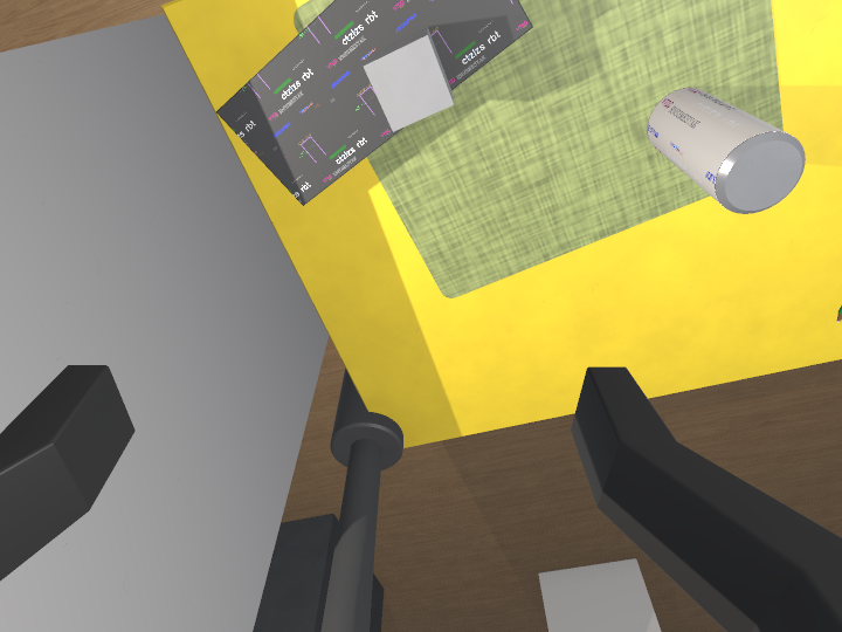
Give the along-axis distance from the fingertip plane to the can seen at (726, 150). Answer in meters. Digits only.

0.248

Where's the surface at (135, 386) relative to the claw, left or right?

left

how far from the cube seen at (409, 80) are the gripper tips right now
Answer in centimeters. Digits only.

28.1

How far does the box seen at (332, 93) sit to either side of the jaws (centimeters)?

left 4.3

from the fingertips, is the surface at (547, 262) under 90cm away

yes

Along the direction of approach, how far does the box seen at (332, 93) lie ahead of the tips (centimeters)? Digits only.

32.6

